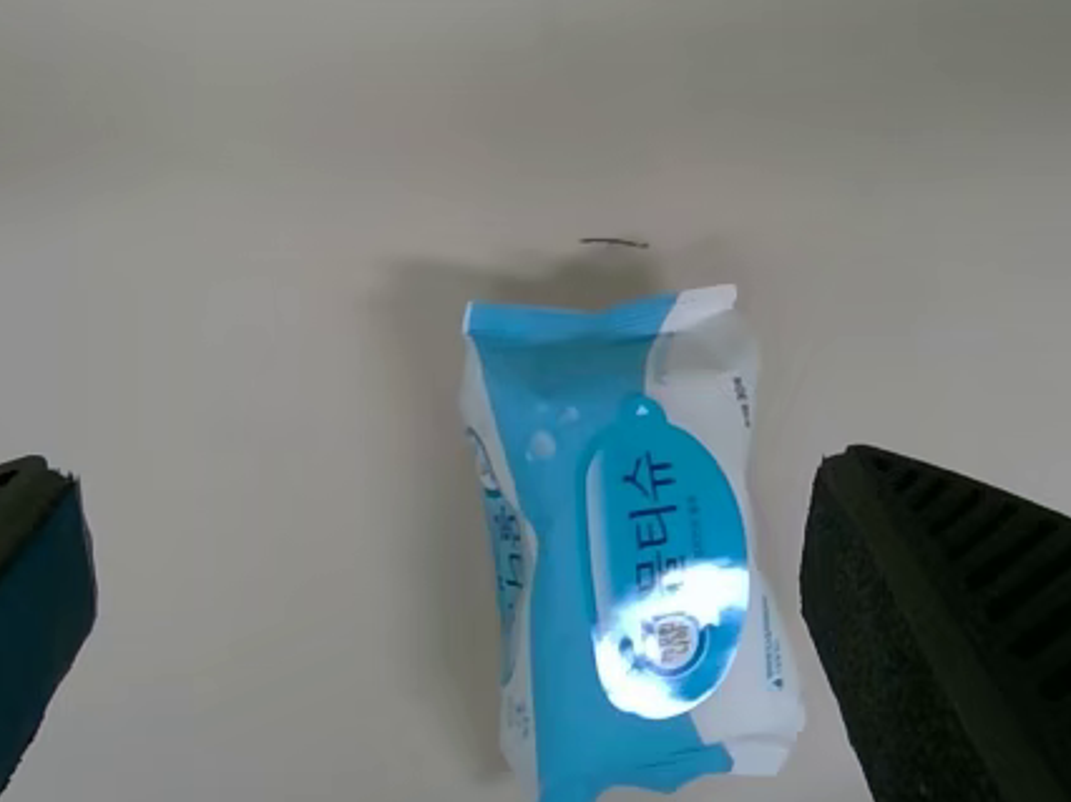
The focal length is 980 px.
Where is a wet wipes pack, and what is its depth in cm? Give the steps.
Position in the image: (647, 667)
Edges: (603, 312), (659, 789)
Span in the image = √((659 − 603)² + (789 − 312)²) = 480 px
Physical span ≈ 13.4 cm
Depth = focal length × physical span / span in the image = 980 × 13.4 / 480 = 27.4 cm
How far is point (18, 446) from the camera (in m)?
0.267
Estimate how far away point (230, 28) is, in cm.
29.0
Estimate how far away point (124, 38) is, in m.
0.282
